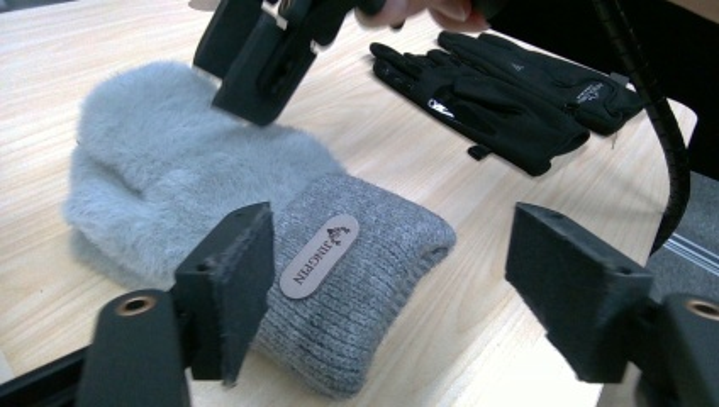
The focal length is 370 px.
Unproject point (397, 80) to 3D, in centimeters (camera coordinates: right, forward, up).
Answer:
(3.6, 34.9, 11.7)

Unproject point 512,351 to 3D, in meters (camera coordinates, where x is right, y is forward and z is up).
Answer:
(0.078, 0.187, -0.076)

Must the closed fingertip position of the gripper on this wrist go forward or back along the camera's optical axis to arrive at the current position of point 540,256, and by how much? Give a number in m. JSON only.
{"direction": "back", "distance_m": 0.026}

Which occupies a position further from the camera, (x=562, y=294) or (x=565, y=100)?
(x=565, y=100)

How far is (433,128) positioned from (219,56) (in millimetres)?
190

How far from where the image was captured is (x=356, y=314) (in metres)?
0.155

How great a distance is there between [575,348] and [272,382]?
5.29 inches

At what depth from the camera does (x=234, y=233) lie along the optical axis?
0.083 metres

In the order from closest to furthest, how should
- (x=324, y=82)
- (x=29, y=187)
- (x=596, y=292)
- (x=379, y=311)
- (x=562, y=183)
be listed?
(x=596, y=292) → (x=379, y=311) → (x=29, y=187) → (x=562, y=183) → (x=324, y=82)

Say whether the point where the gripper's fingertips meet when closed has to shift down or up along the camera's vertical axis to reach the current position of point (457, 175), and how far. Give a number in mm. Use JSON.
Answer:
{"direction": "up", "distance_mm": 28}

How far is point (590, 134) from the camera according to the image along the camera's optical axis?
333 millimetres

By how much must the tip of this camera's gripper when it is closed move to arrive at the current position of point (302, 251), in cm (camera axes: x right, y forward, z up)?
(-3.6, 5.7, -1.5)

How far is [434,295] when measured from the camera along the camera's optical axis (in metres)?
0.205

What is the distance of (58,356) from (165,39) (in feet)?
1.056

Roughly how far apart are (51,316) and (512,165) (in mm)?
305

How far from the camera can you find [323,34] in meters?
0.135

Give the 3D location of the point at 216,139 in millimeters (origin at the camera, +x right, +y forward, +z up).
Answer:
(-76, 194, 34)

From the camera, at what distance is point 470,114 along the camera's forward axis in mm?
321

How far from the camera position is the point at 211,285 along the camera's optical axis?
2.61 inches

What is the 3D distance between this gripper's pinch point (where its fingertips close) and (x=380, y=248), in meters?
0.060

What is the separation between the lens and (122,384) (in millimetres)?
48

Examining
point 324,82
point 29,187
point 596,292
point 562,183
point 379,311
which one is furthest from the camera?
point 324,82

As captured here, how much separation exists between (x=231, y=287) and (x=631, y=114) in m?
0.417

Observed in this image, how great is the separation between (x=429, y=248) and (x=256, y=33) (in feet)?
0.387

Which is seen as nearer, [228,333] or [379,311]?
[228,333]

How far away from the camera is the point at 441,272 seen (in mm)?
216

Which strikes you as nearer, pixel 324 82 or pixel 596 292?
pixel 596 292
